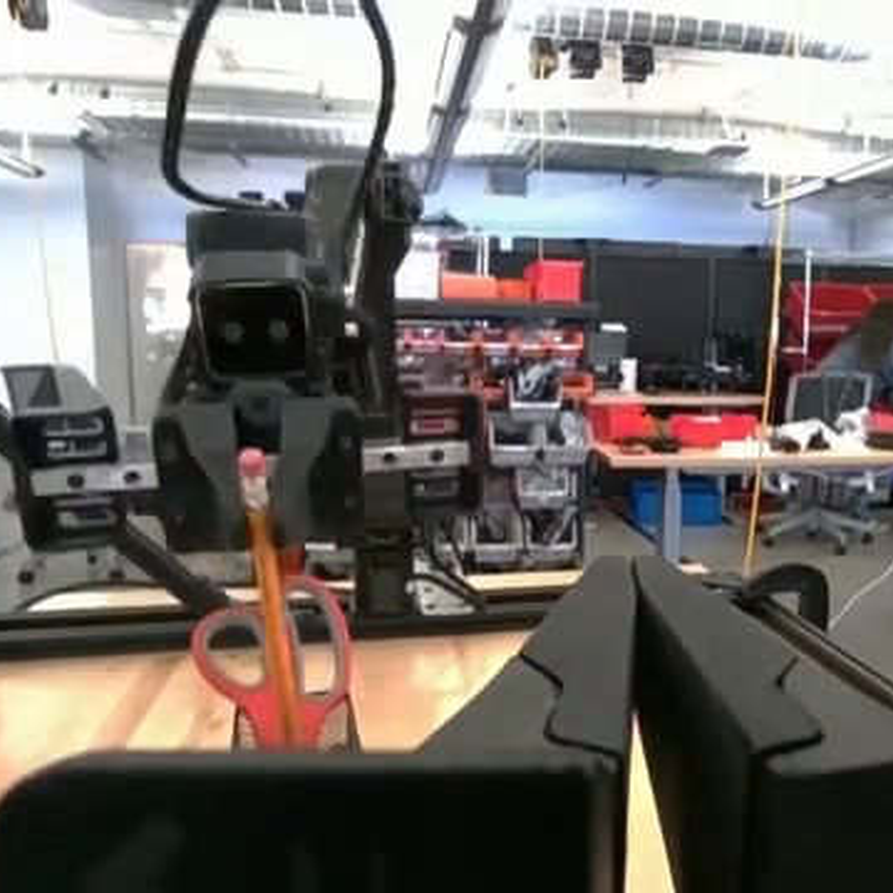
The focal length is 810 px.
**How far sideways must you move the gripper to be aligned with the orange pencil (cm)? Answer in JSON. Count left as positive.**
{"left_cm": 11.1}

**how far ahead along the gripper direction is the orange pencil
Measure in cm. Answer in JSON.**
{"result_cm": 15.6}

